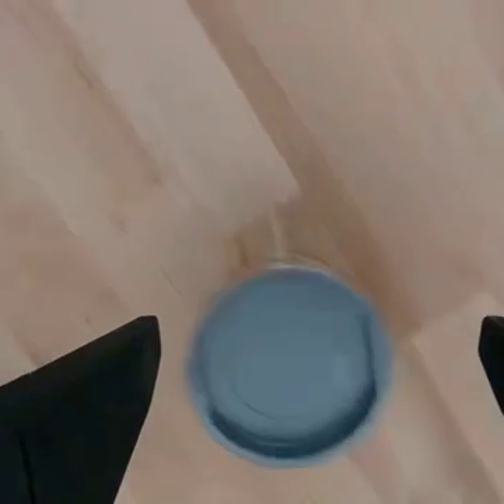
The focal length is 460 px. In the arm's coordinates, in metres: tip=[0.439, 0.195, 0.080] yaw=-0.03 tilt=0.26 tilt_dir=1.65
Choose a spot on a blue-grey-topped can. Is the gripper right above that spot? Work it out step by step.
Blue-grey-topped can: pixel (291, 354)
Spot straight below the gripper: (322, 305)
Error right in the image ≈ -0.010 m
Error up in the image ≈ -0.016 m
Image right, in the arm's axes = (cos(yaw), sin(yaw)) = (cos(-0.03), sin(-0.03)) = (1.000, -0.030)
Image up, in the arm's axes = (-sin(yaw), cos(yaw)) = (0.030, 1.000)
Move = error right * image right + error up * image up = -0.010 * (1.000, -0.030) + (-0.016) * (0.030, 1.000) = (-0.010, -0.016) m
Goal = tip + move = (0.439, 0.195) + (-0.010, -0.016) = (0.429, 0.179) m
Length of the move = sqrt((-0.010)^2 + (-0.016)^2) = 0.019 m
Lined up (within 0.02 m)? 0.019 < 0.02, so yes
